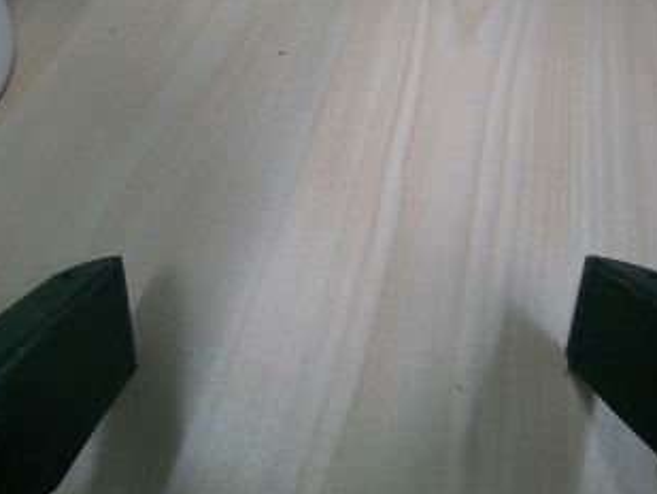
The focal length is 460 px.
**Along the viewing direction, how far away is the point at (590, 420)? Answer in cm. Return JSON.**
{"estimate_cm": 9.6}

**From the camera, how far is the point at (96, 116)? Answer in cm. Return JSON.**
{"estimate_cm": 12.4}

**The point at (96, 116) to the point at (90, 203), how far? Answer in cm. Return JSON.**
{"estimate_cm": 2.9}

**The point at (54, 120) from the point at (426, 105), distance? Answer in cm. Return JSON.**
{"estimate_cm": 10.4}

**Could you tell me how far apart the point at (590, 420) and the point at (464, 226) really are? Answer in cm. Return JSON.**
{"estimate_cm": 4.8}

